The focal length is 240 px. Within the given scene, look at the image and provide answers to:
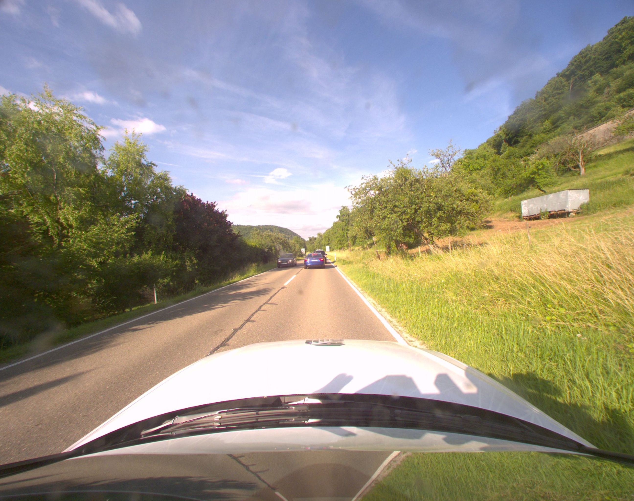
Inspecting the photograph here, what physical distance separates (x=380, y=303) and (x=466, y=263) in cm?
281

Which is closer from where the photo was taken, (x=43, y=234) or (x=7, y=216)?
(x=43, y=234)

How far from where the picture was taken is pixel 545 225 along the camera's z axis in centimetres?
2151

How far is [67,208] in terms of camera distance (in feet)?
33.7

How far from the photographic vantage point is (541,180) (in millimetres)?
33336

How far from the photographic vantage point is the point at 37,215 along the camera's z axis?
1067cm

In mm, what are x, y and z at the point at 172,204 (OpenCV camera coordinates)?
(-9360, -2776, 14877)

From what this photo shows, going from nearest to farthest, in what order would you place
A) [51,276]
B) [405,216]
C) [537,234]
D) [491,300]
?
[491,300]
[51,276]
[405,216]
[537,234]

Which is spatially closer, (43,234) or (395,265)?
(43,234)

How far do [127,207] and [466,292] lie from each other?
17.7 m

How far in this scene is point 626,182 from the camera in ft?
74.1

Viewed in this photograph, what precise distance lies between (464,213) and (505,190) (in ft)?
108

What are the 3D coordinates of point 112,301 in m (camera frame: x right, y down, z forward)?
(-8.50, 2.08, 9.65)

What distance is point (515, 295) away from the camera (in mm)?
4815

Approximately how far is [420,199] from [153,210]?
16357mm

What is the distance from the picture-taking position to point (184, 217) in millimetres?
17352

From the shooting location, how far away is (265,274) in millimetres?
16887

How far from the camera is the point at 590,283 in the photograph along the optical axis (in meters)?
3.76

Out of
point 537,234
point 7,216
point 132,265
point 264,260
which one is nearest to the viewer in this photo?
point 7,216

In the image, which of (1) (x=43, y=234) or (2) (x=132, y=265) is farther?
(2) (x=132, y=265)

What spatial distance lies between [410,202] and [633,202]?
21.7 metres

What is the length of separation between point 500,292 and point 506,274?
60 cm

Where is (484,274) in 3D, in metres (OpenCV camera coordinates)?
(4.14, 0.65, 6.03)
